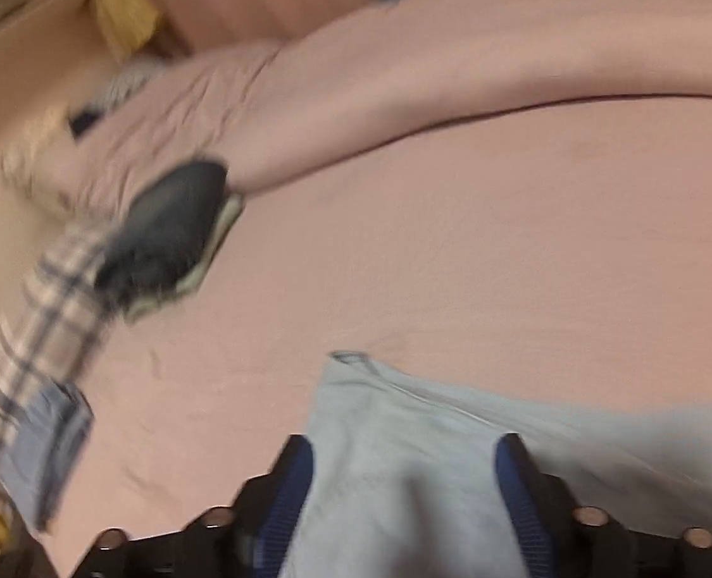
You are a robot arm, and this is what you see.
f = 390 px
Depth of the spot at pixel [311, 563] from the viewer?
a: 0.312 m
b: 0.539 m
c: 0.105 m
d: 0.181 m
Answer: d: 0.181 m
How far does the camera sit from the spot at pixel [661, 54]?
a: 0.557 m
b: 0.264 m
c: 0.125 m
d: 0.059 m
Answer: b: 0.264 m
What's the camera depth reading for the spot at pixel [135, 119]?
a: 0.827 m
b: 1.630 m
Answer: a: 0.827 m
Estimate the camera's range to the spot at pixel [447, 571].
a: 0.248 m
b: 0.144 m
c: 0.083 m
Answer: b: 0.144 m
